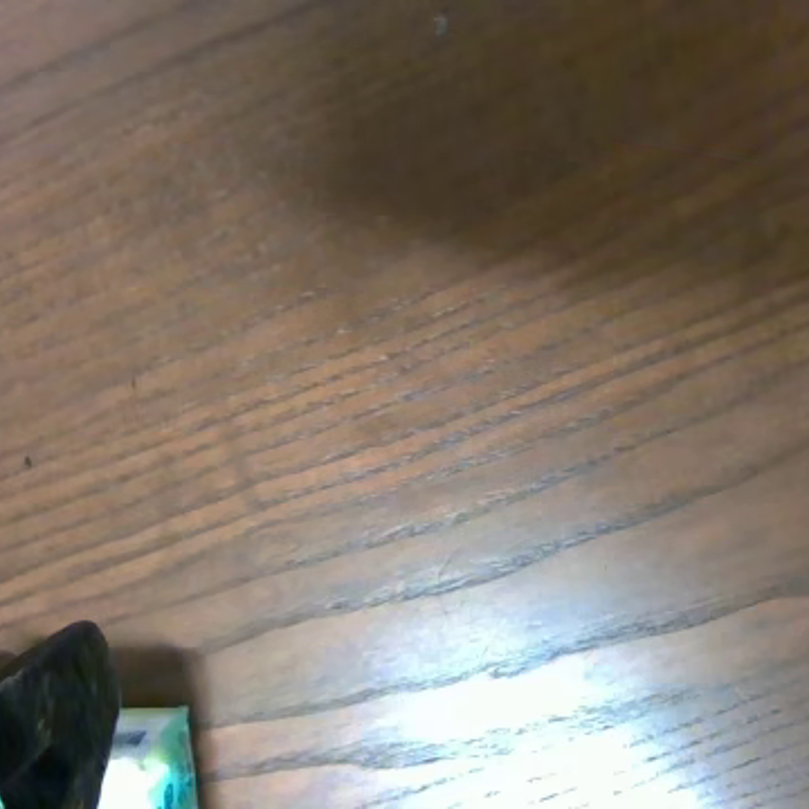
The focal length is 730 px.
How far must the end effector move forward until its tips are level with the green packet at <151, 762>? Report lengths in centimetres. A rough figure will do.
The forward distance from the fingertips along the approach axis to the green packet at <151, 762> is 5 cm.
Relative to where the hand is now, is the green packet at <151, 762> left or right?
Relative to my fingers, the green packet at <151, 762> is on my left.
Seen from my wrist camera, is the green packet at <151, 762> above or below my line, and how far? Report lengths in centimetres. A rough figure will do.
On the wrist cam picture, the green packet at <151, 762> is away from where the fingers aim, vertically, by 8 cm down.
